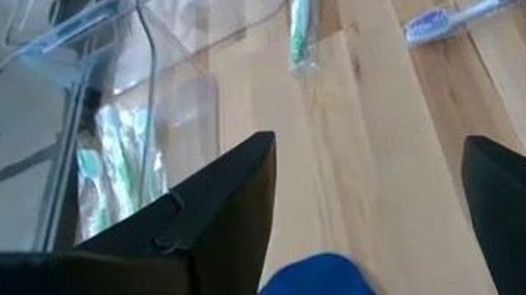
The gripper's remaining advance to be level with the toothbrush @ [438, 23] is 0.231 meters.
The arm's lateral step to align the jaws with the toothbrush @ [438, 23] is 0.064 meters to the right.
